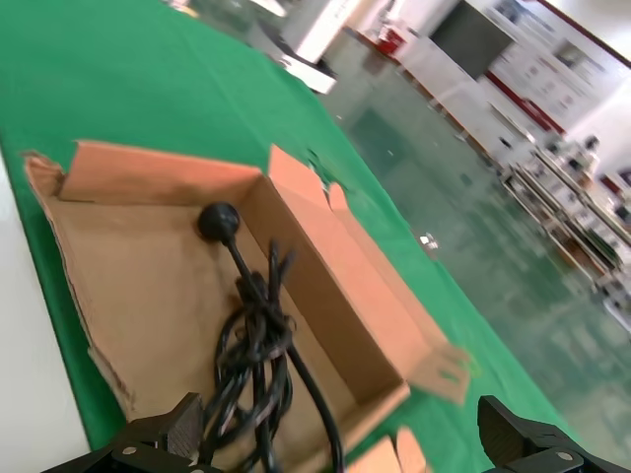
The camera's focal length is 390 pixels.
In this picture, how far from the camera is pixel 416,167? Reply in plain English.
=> It's 4.26m away.
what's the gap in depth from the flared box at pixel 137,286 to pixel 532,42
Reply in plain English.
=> Looks like 5.65m.
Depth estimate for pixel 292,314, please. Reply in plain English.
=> 0.35m from the camera.
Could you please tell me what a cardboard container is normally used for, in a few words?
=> Storing or shipping items
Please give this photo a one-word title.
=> Unboxing
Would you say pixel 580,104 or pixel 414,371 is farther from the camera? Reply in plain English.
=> Pixel 580,104 is the more distant one.
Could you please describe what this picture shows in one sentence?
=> An open cardboard box holding a bundled black cable sits on a green surface, with gripper fingers at the bottom edge and a blurry room with a shiny floor in the background.
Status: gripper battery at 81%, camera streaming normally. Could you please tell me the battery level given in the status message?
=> 81%
